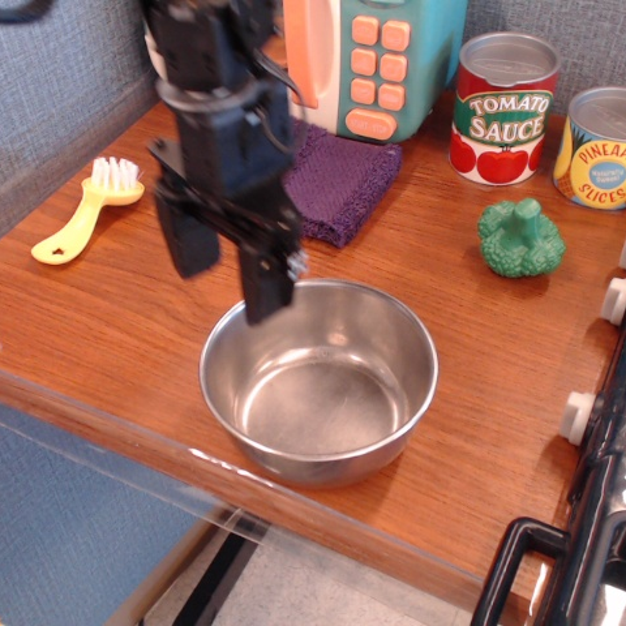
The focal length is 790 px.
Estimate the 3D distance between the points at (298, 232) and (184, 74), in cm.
8.2
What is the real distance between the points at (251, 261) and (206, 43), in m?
0.091
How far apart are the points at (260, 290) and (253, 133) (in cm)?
6.8
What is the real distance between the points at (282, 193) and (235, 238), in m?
0.035
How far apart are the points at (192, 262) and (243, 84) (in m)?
0.113
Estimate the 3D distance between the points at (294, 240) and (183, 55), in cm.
8.7
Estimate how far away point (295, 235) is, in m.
0.351
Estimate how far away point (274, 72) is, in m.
0.337
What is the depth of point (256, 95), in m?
0.333
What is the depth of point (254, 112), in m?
0.337
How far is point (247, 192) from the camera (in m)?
0.345
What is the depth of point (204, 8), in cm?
29.8
